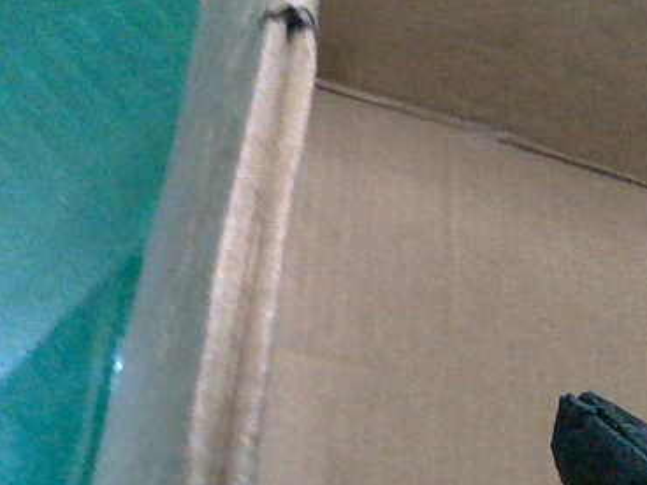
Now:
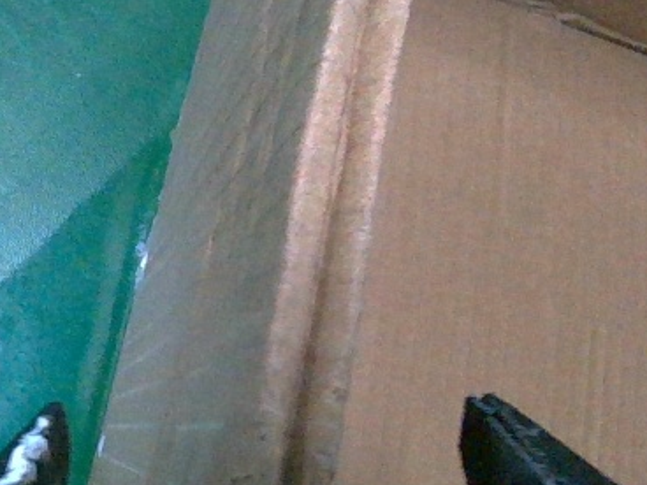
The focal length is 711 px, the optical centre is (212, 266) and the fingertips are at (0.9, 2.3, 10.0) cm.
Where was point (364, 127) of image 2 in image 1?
[270, 228]
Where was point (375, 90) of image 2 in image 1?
[277, 199]
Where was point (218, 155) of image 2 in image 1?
[173, 261]
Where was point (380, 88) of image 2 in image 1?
[281, 198]
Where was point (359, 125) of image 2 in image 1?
[266, 227]
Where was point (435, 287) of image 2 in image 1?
[400, 384]
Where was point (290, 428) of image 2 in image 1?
[212, 464]
